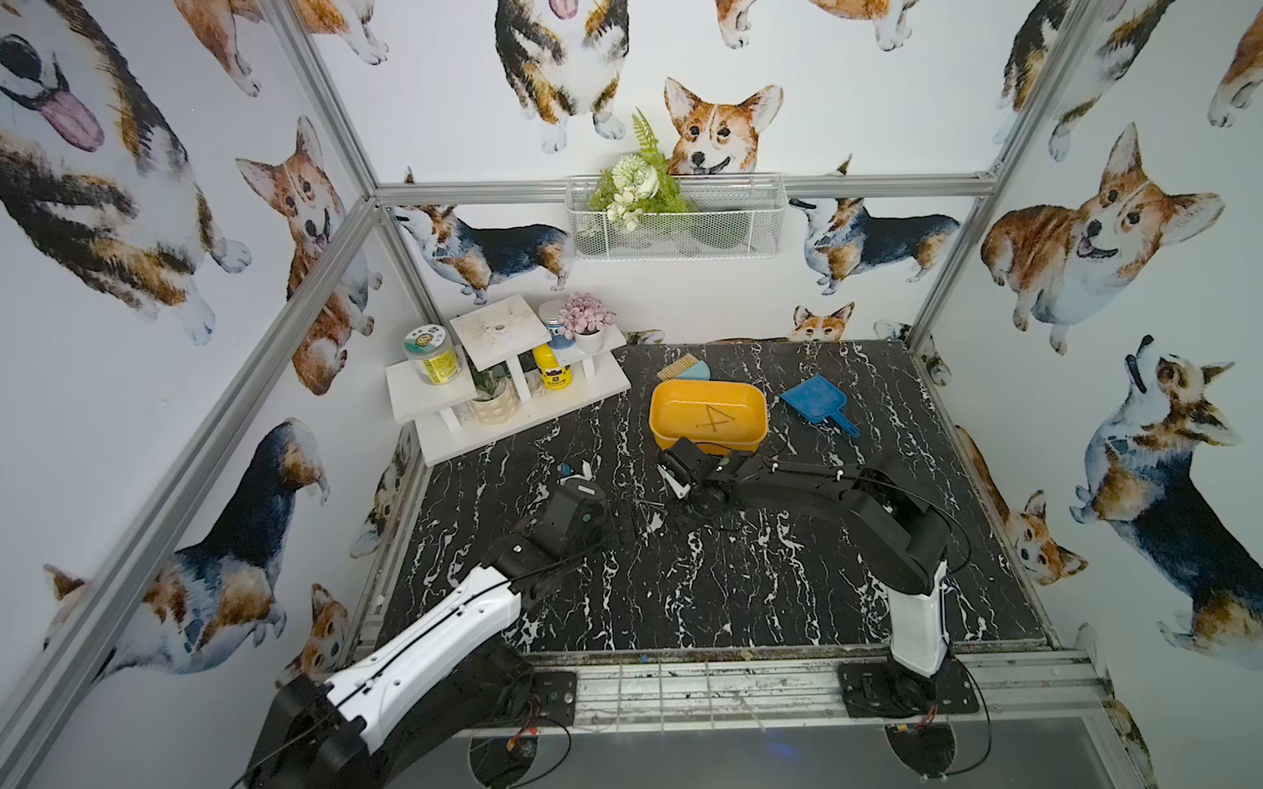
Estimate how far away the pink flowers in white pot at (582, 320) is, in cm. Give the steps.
Edges: (562, 308), (603, 333)
Physical size ≈ 9.4 cm
Size in the image = √((603 - 562)² + (333 - 308)²) = 48 px
Focal length ≈ 490 px
Distance from the camera = focal length × physical size / size in the image = 490 × 9.4 / 48 = 96.0 cm
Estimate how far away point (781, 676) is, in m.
0.78
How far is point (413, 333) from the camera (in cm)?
92.8
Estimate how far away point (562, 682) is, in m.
0.76
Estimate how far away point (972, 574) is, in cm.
87.4
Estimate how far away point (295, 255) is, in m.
0.74
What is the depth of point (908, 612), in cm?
58.2
